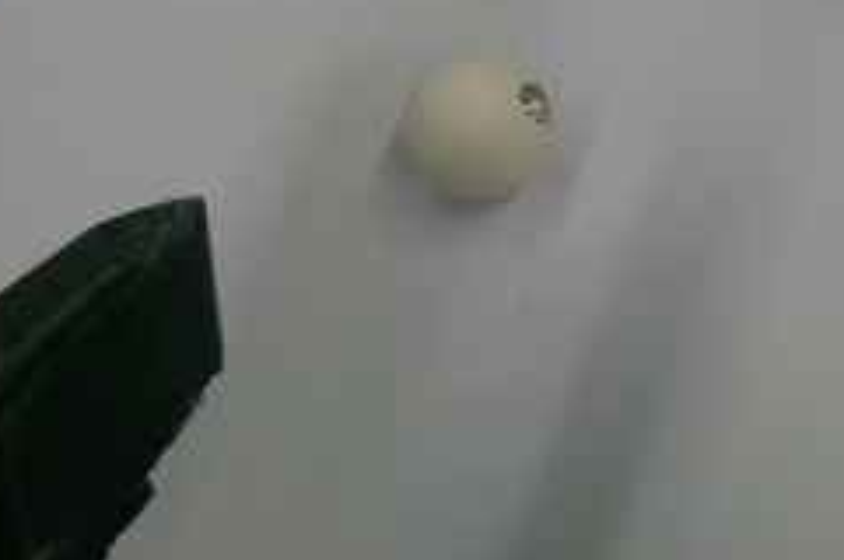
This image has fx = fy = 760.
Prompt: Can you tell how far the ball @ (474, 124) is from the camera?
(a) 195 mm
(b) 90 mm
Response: (a) 195 mm

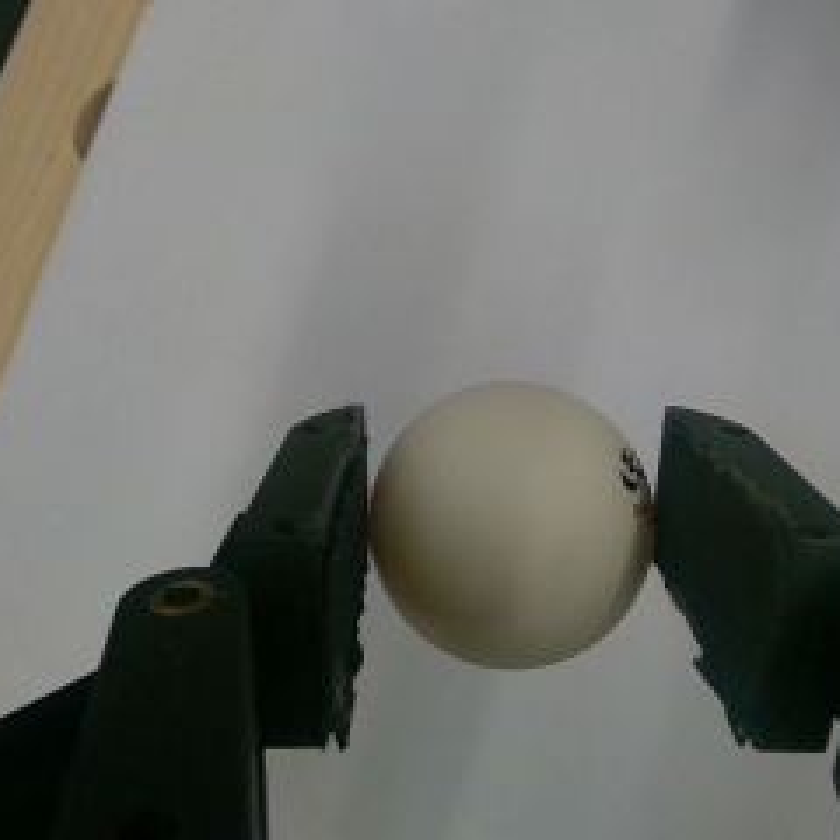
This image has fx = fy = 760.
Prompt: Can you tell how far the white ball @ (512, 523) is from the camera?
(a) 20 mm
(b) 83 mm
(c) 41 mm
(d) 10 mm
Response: (b) 83 mm

